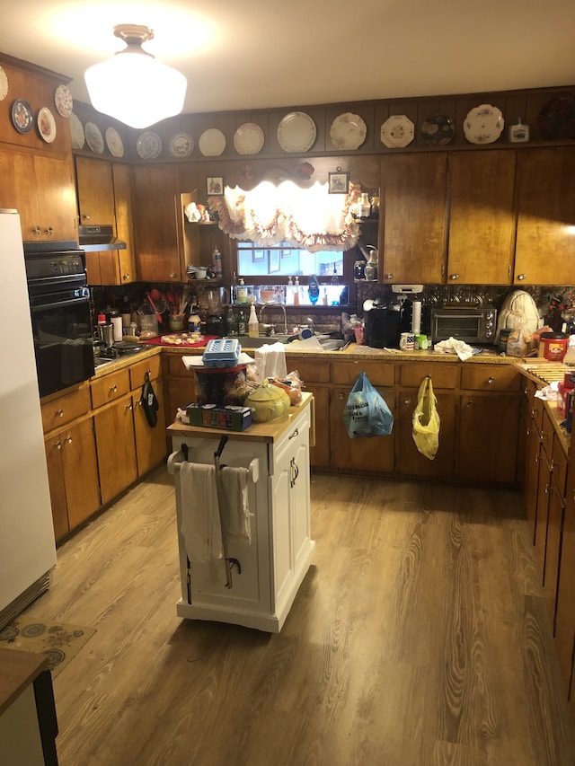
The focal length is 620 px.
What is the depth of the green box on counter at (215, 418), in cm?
243.9
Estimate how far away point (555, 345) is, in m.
3.67
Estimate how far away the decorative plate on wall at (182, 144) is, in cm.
446.1
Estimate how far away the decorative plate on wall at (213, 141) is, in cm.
440.6
